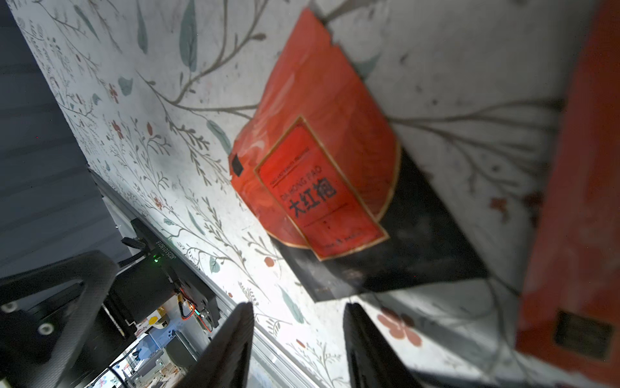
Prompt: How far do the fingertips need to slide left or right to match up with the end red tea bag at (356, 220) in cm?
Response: 2.1 cm to the right

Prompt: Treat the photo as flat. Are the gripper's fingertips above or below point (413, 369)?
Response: above

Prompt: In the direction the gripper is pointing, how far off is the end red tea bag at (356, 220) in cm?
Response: approximately 0.7 cm

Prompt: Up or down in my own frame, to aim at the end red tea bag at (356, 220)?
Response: up

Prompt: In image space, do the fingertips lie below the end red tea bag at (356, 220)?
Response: yes

